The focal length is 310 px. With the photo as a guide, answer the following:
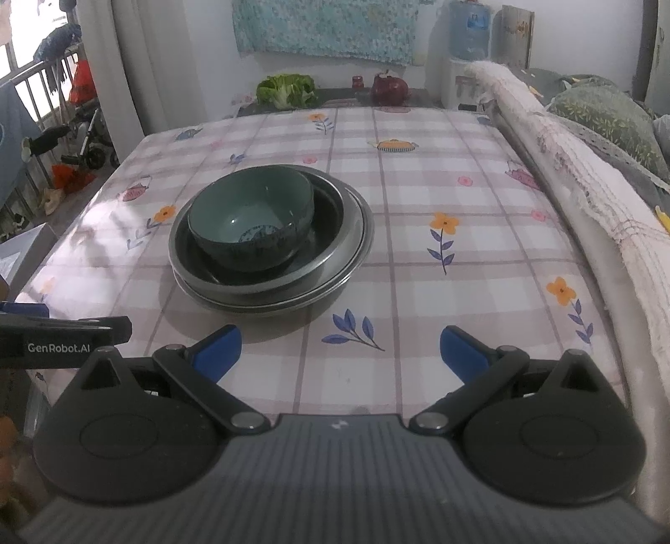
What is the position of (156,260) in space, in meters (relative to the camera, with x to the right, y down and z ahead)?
(-0.218, 0.005, 0.328)

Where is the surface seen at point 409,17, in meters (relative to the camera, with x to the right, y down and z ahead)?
(0.462, -1.573, 1.583)

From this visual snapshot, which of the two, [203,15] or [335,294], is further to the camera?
[203,15]

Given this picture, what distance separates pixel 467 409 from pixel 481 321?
8.32 inches

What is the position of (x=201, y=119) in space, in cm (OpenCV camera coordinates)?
(-86.1, -85.4, 168.3)

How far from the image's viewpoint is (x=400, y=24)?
163.2cm

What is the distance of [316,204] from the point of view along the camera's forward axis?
30.9 cm

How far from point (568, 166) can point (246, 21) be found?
2.26 meters

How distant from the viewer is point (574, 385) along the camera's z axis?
0.07 metres

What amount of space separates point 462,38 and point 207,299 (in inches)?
80.54

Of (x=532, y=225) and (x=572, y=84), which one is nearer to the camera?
(x=532, y=225)

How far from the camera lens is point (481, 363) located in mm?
91

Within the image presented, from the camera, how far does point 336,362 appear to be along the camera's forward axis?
234mm

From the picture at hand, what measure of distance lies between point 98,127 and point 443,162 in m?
2.14

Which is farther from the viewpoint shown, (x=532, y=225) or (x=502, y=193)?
(x=502, y=193)

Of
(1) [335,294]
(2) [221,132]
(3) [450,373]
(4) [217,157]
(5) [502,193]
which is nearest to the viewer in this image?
(3) [450,373]

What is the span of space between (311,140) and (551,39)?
213.0cm

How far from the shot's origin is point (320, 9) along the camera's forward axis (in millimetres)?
1604

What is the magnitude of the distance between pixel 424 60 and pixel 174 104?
1676mm

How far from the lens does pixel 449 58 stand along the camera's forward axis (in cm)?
162.5

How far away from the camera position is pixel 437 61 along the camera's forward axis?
177.8 cm

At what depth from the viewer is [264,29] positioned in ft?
5.63

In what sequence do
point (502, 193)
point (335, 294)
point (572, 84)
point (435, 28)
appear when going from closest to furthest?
point (335, 294)
point (502, 193)
point (572, 84)
point (435, 28)
